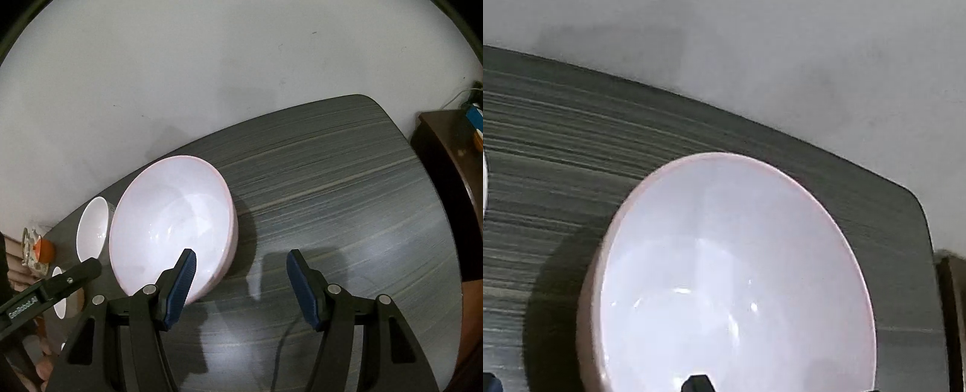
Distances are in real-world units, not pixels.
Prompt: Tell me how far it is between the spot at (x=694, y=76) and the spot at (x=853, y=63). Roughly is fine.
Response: about 0.13 m

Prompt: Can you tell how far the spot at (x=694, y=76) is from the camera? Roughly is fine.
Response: about 0.34 m

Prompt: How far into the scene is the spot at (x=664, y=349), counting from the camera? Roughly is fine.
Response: about 0.20 m

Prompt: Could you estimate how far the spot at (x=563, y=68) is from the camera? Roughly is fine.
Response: about 0.26 m

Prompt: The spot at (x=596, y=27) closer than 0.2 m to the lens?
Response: no

